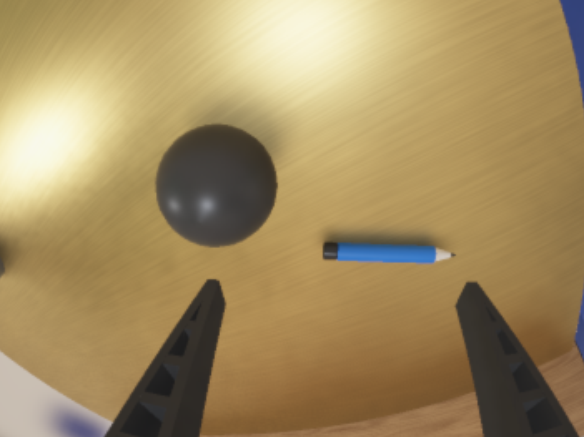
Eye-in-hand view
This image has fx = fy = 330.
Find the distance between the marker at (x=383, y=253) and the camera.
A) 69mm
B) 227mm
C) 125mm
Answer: B
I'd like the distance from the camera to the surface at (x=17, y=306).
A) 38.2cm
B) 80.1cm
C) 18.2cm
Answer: A
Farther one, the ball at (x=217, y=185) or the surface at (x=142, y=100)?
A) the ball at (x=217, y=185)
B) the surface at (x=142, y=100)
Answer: B
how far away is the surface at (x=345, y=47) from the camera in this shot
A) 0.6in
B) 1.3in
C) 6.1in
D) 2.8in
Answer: C
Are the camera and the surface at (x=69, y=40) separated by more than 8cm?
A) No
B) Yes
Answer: B
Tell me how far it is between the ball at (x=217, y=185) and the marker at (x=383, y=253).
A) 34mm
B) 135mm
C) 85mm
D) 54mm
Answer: B
